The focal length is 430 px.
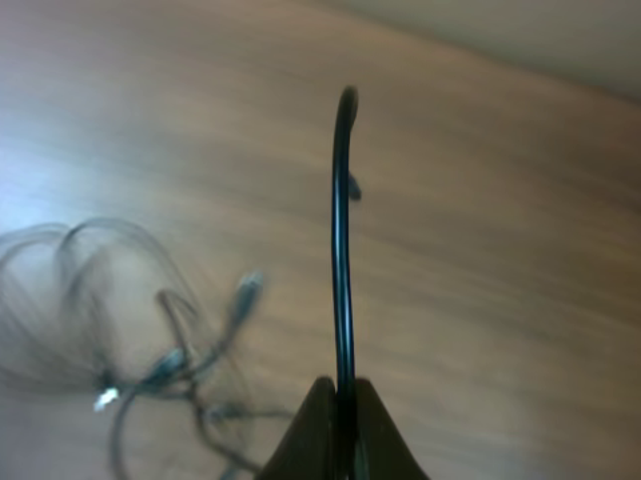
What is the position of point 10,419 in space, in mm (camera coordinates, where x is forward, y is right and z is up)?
(362, -251, -145)

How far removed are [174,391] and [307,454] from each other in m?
0.350

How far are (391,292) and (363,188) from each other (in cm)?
10.5

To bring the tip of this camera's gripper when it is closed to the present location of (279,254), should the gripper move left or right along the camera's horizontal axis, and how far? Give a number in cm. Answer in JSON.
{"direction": "left", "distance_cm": 4.2}

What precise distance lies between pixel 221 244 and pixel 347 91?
200 mm

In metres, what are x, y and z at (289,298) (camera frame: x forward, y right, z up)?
(0.398, -0.028, -0.053)

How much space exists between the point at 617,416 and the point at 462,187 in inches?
10.46

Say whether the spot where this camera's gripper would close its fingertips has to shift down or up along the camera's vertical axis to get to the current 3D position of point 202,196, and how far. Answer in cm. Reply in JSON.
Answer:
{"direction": "up", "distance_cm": 7.5}

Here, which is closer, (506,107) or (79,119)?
(79,119)

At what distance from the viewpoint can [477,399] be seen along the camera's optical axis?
0.390 m

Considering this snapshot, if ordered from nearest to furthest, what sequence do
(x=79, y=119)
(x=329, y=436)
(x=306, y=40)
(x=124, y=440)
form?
(x=329, y=436), (x=124, y=440), (x=79, y=119), (x=306, y=40)

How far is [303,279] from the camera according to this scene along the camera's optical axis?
0.403 m

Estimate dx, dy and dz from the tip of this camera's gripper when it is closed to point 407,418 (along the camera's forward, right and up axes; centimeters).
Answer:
(28.8, 7.3, -12.5)

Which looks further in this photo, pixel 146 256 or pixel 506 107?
pixel 506 107

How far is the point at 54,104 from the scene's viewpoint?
16.63 inches

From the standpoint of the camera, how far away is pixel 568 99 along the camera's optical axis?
0.468m

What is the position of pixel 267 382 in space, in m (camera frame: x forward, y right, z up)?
(0.381, -0.046, -0.124)

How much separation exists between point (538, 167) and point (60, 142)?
0.476 metres

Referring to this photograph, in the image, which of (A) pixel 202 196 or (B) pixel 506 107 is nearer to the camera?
(A) pixel 202 196

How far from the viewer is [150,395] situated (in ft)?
1.223

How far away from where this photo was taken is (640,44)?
1.351 ft

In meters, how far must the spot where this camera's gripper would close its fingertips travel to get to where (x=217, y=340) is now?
0.311

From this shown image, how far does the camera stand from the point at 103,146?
16.43 inches

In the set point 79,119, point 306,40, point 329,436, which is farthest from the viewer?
point 306,40

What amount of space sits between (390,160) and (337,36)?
0.150 m

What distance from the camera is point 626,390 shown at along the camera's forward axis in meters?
0.402

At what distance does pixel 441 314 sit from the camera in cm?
40.5
